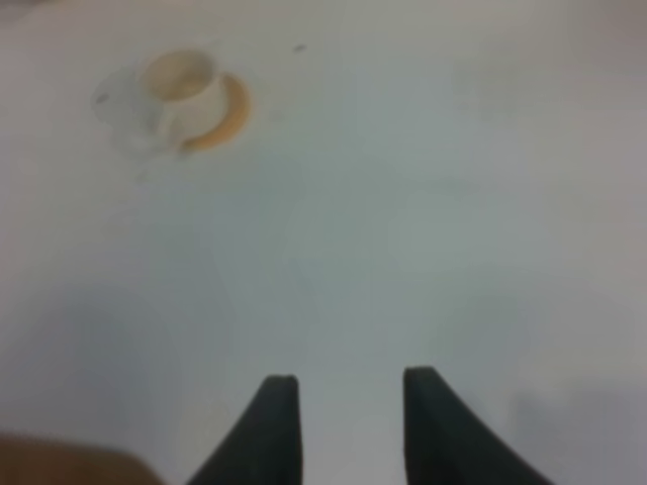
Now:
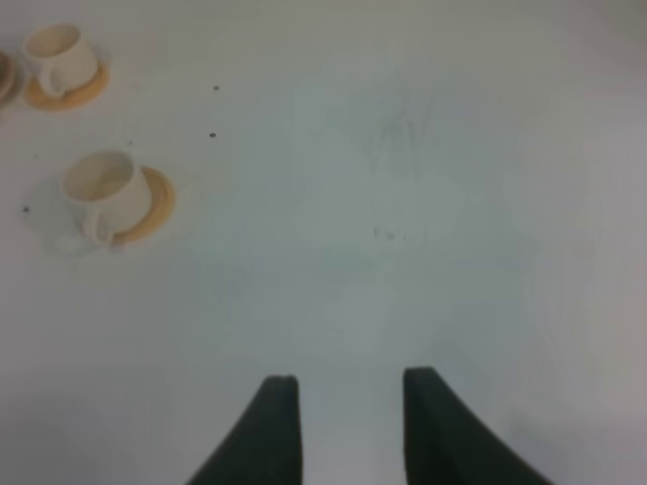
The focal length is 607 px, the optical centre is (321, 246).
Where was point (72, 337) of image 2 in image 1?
[130, 237]
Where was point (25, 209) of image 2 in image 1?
[101, 98]
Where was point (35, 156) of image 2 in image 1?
[118, 44]
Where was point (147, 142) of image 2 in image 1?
[231, 47]
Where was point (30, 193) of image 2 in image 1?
[108, 82]
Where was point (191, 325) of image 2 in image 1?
[248, 246]
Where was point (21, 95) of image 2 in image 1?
out of view
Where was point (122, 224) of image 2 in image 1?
[194, 130]
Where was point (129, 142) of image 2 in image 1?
[213, 44]
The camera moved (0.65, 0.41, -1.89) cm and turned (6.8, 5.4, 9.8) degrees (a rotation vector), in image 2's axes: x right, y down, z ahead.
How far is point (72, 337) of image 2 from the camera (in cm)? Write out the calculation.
Same point in image 1: (130, 237)
Lens distortion: small
Corrected for the turn = (130, 237) rotated by (-6.8, -5.4, -9.8) degrees = (71, 349)
Shift in y = 349 - 337 = 12 px
Pixels from centre = 349 - 246 = 103 px
Depth = (focal length · move down - pixels from centre · move ahead) / shift = (607 · 0.41 - 103 · (-1.89)) / 12 = (248.87 - (-194.67)) / 12 = 443.54 / 12 = 37.0 cm
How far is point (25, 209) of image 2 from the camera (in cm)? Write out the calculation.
Same point in image 1: (101, 98)
Lens distortion: small
Corrected for the turn = (101, 98) rotated by (-6.8, -5.4, -9.8) degrees = (22, 213)
Shift in y = 213 - 209 = 4 px, too small to triangulate
Depth ≈ 44.2 cm
